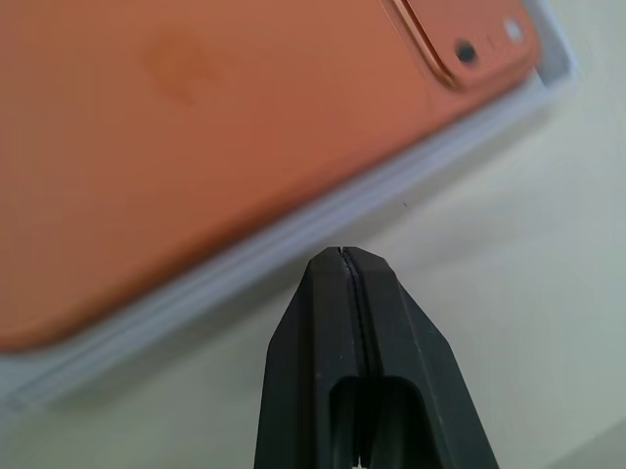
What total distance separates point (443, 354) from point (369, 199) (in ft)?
0.15

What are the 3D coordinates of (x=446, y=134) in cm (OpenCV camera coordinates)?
(3.7, -2.7, 10.3)

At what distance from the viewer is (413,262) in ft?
0.35

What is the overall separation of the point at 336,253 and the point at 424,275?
0.127 feet

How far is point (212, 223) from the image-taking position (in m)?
0.08

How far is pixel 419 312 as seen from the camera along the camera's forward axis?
70 mm

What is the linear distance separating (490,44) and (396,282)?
0.07 meters

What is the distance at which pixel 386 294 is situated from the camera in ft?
0.23

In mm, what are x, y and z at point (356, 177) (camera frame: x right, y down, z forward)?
(12, -14, 93)

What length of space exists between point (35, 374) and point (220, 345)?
3.7 cm

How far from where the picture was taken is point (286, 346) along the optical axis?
64mm

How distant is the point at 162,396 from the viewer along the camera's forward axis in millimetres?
86

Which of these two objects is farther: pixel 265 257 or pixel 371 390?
pixel 265 257

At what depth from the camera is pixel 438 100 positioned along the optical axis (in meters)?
0.10

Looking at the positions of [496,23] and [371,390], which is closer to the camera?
[371,390]

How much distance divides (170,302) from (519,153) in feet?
0.36

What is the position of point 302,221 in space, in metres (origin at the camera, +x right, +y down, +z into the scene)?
(-0.001, -0.003, 0.089)

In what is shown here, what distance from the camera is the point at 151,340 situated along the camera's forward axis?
83 mm

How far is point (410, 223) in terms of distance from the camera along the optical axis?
0.10m

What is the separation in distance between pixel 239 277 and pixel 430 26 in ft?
0.24
